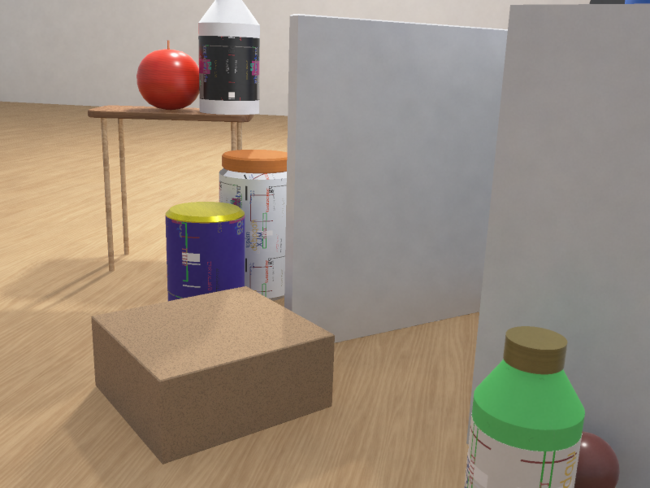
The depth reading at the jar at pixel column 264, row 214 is 67.9 cm.
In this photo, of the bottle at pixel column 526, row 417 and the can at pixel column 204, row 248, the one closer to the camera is the bottle.
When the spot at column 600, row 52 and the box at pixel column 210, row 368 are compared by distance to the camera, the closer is the spot at column 600, row 52.
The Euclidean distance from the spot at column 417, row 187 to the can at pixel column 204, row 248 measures 20.1 cm.
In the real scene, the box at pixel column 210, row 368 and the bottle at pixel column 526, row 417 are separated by 19.9 cm, point to point.
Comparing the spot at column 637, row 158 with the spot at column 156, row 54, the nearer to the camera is the spot at column 637, row 158.
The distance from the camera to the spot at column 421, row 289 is 64.5 cm.
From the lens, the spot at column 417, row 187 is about 61.2 cm away.
